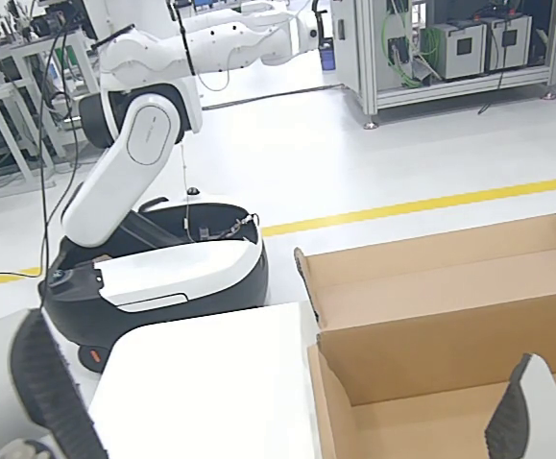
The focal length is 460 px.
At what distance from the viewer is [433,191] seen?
7.138 feet

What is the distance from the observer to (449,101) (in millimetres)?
3195

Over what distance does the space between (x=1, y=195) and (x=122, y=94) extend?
239.5 centimetres

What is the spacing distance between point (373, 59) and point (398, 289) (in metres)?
2.75

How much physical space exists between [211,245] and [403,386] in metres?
1.14

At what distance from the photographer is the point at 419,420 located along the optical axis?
0.31 m

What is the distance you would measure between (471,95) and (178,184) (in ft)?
6.53

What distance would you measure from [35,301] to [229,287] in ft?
3.51

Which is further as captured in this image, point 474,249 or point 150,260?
point 150,260

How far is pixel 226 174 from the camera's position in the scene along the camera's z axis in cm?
277.6

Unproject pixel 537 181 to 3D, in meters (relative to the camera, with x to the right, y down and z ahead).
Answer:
(1.154, -0.217, 2.113)

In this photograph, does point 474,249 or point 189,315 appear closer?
point 474,249

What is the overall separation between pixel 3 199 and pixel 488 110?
122.33 inches

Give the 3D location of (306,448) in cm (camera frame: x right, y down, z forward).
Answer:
(2.2, 16.1, 31.7)

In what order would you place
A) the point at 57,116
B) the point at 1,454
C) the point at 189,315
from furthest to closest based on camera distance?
the point at 57,116 → the point at 189,315 → the point at 1,454

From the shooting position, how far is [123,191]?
4.414 ft

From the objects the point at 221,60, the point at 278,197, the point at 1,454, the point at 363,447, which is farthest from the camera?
the point at 278,197

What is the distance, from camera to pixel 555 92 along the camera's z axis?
3056 mm

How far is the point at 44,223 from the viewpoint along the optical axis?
2606 millimetres

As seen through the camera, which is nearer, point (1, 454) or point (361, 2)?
point (1, 454)

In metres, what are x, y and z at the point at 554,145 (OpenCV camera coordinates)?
(1.383, -0.420, 2.401)

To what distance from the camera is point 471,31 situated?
2.89 m

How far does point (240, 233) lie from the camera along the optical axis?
1.61m
